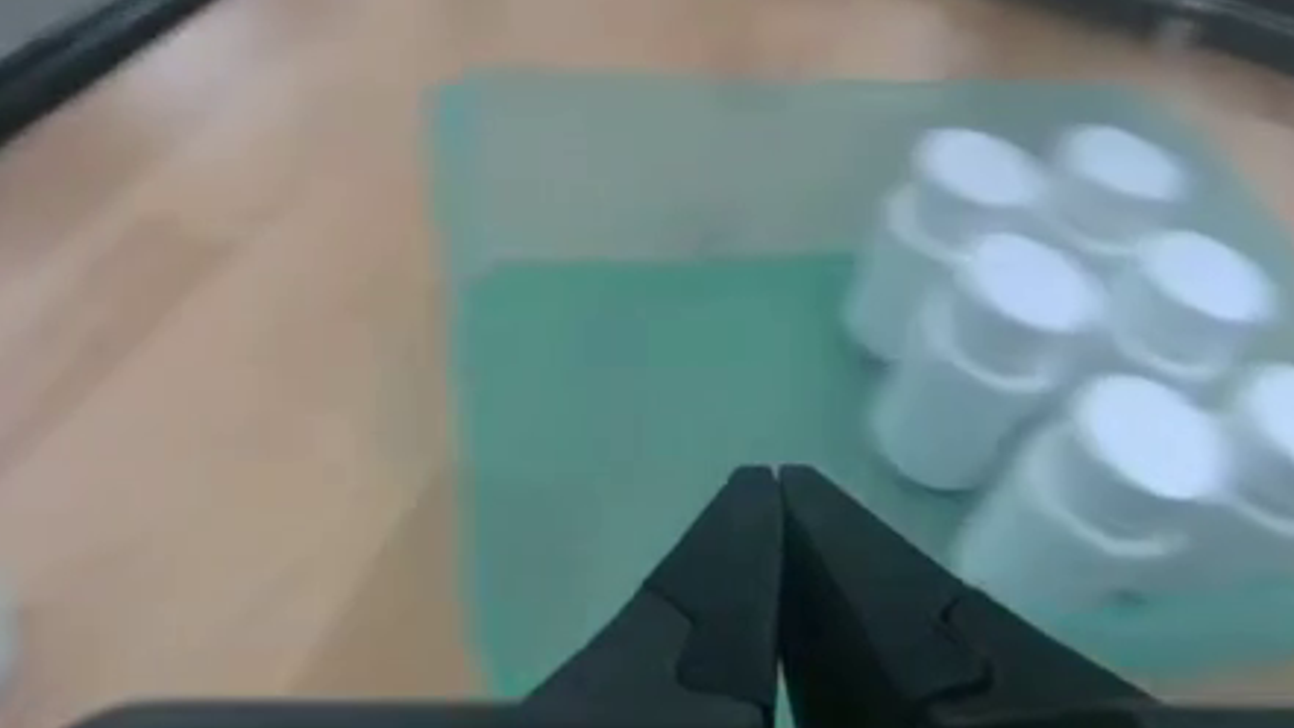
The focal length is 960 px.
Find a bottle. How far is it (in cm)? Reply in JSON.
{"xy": [1010, 315], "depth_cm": 23.7}
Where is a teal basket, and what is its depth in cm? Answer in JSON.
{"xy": [658, 204], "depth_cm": 31.6}
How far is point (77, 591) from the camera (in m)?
0.225
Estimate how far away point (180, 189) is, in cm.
31.6
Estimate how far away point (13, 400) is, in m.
0.255
